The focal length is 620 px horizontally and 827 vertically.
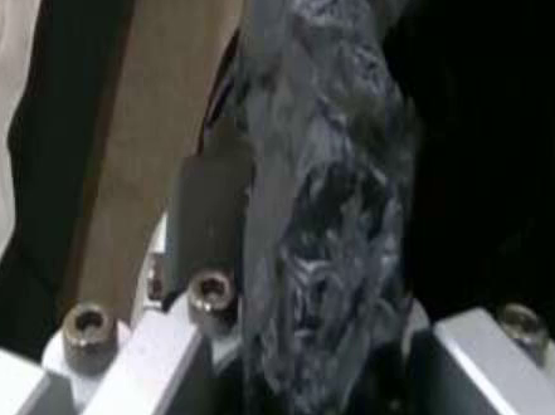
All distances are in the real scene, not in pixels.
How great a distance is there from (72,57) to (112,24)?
3.62 inches

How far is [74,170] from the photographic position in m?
0.49

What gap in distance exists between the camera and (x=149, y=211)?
2.414ft

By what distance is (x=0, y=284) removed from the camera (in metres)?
0.38

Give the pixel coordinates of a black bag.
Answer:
(336, 110)

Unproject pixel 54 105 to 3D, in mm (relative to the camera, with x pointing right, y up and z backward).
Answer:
(-175, 60, -461)

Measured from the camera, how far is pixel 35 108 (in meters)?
0.43

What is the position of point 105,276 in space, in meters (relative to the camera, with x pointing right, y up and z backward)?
(-0.203, -0.060, -0.706)

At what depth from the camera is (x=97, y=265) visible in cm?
71.5

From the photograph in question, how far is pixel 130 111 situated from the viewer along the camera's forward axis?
0.82 metres

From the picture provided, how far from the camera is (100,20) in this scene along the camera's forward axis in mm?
550

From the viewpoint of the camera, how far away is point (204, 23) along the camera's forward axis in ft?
2.85
